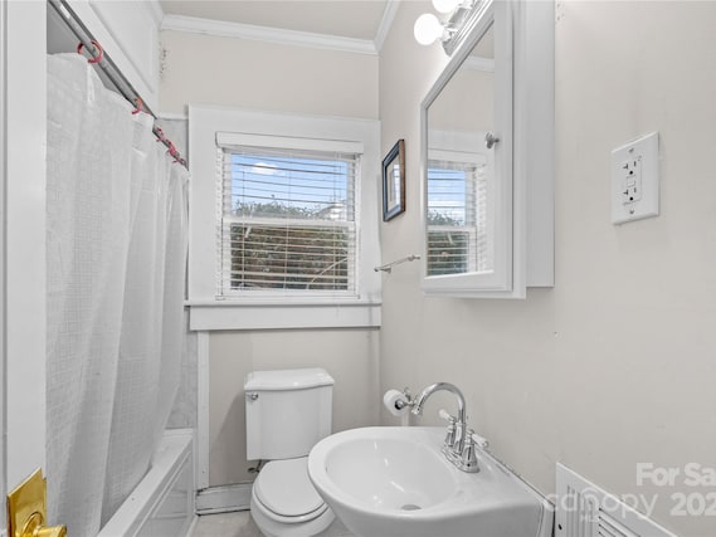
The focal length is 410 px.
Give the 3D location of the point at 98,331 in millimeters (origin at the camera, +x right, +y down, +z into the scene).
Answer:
(-717, 174, 1155)

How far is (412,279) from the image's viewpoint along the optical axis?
1691 millimetres

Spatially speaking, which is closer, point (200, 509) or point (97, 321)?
point (97, 321)

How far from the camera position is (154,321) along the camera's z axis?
1.53 m

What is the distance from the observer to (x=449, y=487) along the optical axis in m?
1.00

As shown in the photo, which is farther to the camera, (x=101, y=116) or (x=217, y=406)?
(x=217, y=406)

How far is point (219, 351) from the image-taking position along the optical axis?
6.78 ft

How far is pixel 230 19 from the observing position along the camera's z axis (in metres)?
2.05

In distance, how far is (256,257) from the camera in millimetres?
2135

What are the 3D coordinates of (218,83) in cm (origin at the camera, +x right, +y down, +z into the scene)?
(-70, -93, 210)

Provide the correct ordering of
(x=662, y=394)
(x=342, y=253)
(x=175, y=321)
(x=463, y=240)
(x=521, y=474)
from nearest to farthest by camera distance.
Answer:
(x=662, y=394), (x=521, y=474), (x=463, y=240), (x=175, y=321), (x=342, y=253)

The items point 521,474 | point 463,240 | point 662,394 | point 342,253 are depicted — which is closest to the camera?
point 662,394

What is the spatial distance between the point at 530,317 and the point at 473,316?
0.87 feet

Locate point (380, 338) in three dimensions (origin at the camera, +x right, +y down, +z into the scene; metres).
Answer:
(0.12, 0.37, 2.17)

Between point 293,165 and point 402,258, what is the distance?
32.2 inches

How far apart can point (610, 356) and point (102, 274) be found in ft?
4.01

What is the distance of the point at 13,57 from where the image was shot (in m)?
0.54

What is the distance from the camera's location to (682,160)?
566 millimetres

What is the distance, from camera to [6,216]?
0.52 meters

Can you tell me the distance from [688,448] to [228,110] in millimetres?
2144

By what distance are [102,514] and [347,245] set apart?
58.4 inches

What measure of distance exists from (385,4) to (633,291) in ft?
5.98

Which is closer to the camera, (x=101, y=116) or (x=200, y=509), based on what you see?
(x=101, y=116)
